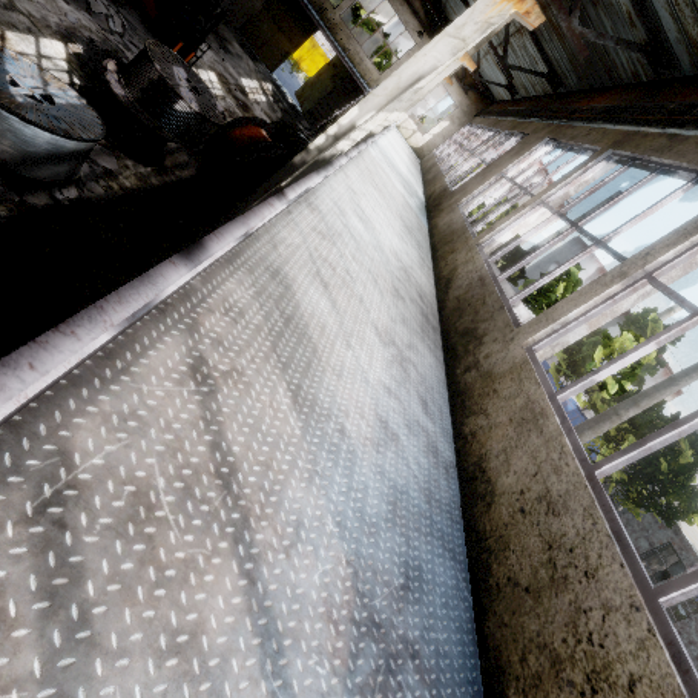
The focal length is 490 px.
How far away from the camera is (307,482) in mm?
2343

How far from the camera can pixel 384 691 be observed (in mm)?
1996

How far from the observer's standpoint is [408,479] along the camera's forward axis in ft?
10.6

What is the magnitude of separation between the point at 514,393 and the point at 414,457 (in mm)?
1322

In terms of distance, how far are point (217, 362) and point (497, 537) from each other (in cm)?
216

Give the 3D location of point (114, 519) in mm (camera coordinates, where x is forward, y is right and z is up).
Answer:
(1521, -666, -485)

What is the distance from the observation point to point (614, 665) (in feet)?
7.18

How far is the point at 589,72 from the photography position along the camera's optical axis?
11.6m

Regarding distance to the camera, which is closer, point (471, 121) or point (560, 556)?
point (560, 556)

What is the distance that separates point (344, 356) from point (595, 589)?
6.64 feet

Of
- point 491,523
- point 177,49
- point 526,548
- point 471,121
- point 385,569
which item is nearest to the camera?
point 385,569

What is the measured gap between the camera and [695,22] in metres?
6.67

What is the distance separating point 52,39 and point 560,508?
13.6 m

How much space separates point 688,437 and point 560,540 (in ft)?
79.3

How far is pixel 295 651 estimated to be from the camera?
177cm

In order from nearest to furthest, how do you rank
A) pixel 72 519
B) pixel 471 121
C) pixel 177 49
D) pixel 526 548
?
pixel 72 519 → pixel 526 548 → pixel 177 49 → pixel 471 121

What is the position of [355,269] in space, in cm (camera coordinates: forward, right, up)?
(490, 8, 81)

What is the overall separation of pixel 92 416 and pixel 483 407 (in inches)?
137

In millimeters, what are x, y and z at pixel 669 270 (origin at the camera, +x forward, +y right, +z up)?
(4249, 2982, 728)

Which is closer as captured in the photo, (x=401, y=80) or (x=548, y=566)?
(x=548, y=566)

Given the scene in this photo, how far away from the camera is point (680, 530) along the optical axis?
23949 millimetres

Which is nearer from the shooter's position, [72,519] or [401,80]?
[72,519]

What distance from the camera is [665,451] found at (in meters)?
22.9
